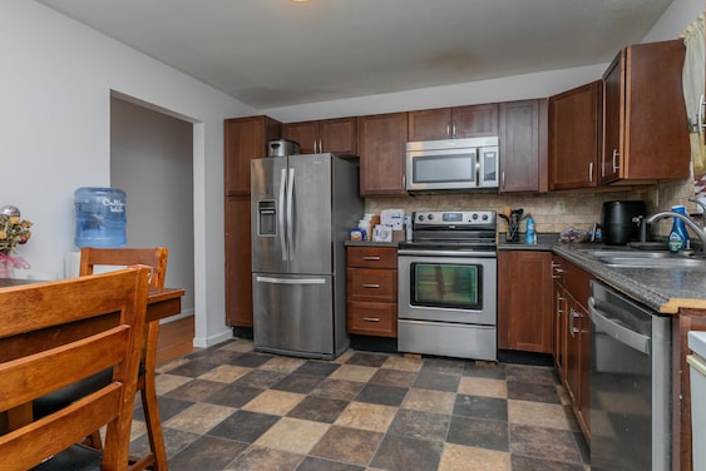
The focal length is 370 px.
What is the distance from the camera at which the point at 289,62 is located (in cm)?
304

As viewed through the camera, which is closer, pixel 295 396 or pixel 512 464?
pixel 512 464

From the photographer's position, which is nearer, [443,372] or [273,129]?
[443,372]

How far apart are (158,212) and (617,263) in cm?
428

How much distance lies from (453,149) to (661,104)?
4.74 feet

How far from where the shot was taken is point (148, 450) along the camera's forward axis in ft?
6.17

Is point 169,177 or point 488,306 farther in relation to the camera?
point 169,177

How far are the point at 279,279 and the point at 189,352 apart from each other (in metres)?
1.03

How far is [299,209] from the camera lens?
3150 mm

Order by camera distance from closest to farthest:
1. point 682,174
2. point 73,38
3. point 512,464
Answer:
point 512,464 → point 682,174 → point 73,38

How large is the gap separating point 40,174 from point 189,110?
4.49 feet

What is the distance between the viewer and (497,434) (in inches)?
77.0

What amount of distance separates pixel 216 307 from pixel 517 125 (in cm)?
318

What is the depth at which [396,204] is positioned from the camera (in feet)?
12.3

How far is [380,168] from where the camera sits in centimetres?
345

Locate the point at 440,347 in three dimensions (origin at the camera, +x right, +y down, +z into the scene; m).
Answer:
(0.72, 0.91, 3.00)

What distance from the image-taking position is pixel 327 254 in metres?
3.11

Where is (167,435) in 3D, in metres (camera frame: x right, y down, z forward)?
(-0.98, 1.06, 2.00)

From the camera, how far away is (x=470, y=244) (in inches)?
120

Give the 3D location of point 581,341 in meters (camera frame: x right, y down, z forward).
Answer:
(1.11, 0.52, 1.79)

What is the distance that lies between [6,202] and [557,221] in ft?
12.9

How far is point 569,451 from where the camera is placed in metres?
1.79

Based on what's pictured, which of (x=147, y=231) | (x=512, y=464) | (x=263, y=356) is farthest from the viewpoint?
(x=147, y=231)
